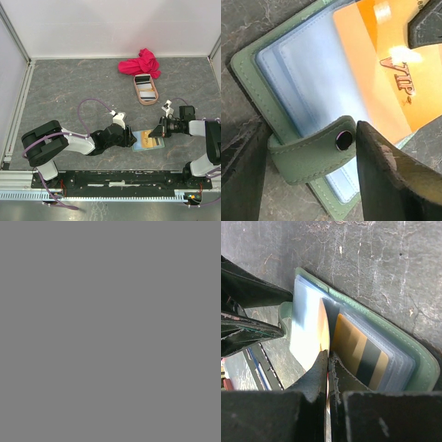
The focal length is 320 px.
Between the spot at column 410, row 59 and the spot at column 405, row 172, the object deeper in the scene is the spot at column 410, row 59.
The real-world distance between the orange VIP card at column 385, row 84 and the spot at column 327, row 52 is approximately 41 mm.
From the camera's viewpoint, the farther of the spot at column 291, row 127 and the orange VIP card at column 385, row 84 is the orange VIP card at column 385, row 84.
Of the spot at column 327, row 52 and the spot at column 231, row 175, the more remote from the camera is the spot at column 327, row 52.
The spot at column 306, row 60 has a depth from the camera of 154 mm.
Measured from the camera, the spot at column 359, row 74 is 174 mm away.
